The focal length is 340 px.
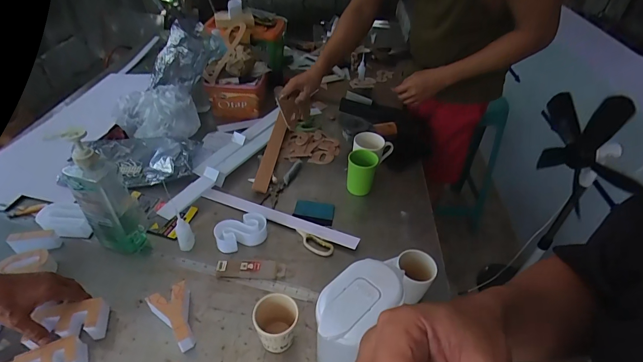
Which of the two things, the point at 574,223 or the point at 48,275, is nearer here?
the point at 48,275

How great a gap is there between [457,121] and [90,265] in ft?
3.476

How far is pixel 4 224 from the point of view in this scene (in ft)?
2.643

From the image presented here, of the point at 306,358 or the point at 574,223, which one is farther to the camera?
the point at 574,223

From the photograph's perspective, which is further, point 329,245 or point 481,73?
point 481,73

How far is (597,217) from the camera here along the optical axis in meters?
1.168

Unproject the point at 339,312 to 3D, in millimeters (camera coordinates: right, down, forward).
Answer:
(25, 179, 469)

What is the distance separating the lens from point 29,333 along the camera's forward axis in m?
0.552

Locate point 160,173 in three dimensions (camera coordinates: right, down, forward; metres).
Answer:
(-0.430, -0.019, 0.919)

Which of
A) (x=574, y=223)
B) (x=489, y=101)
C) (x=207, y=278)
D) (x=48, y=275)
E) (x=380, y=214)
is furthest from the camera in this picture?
(x=574, y=223)

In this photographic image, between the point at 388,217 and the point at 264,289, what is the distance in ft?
1.168

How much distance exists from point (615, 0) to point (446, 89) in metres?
1.363

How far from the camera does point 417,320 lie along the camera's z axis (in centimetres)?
19.1

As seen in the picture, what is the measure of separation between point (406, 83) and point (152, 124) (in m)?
0.753

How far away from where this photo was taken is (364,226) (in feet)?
2.696

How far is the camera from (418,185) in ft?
3.380

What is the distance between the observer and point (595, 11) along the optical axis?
1.801 m

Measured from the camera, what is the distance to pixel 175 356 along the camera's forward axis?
0.595 metres

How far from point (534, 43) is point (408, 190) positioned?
0.508m

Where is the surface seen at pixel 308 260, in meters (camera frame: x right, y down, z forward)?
(-0.029, 0.176, 0.758)

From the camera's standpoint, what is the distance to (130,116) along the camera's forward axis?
108.6cm

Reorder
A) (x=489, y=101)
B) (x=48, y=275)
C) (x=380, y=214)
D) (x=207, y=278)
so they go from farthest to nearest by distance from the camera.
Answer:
(x=489, y=101)
(x=380, y=214)
(x=207, y=278)
(x=48, y=275)

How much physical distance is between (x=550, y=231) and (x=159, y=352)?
1334mm
